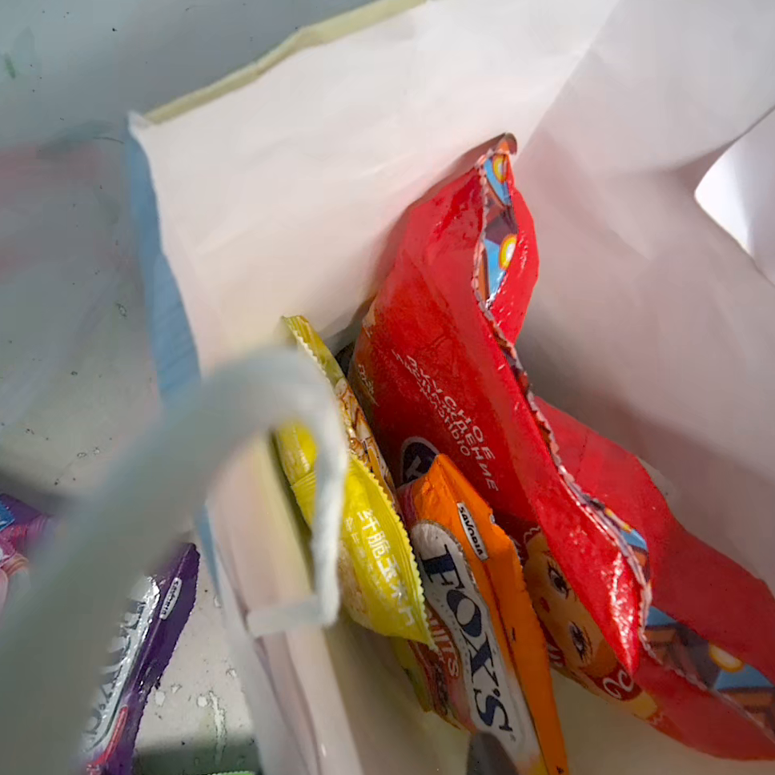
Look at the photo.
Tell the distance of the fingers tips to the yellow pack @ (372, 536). ~63 millimeters
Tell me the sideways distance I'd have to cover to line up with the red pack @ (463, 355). right by 25 millimeters
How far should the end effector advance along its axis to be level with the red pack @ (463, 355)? ~86 millimeters
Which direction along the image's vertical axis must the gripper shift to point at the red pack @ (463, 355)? up
